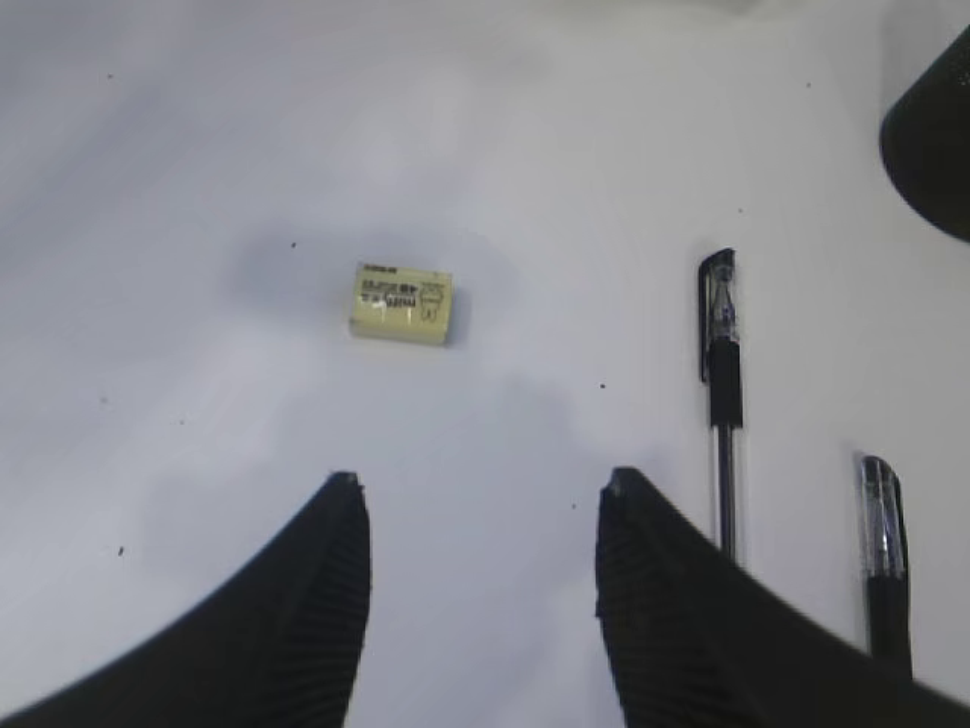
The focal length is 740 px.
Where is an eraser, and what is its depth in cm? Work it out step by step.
Position in the image: (402, 304)
Edge pixels: (354, 299), (450, 309)
Apparent span = sqrt((450 - 354)**2 + (309 - 299)**2) = 97 px
Physical span ~ 3.1 cm
Distance from the camera = focal length * physical span / apparent span = 740 * 3.1 / 97 = 23.6 cm
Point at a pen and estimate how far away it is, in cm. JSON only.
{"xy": [884, 530], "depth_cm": 24.4}
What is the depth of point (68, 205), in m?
0.251
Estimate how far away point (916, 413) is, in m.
0.271
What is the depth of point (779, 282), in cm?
28.5
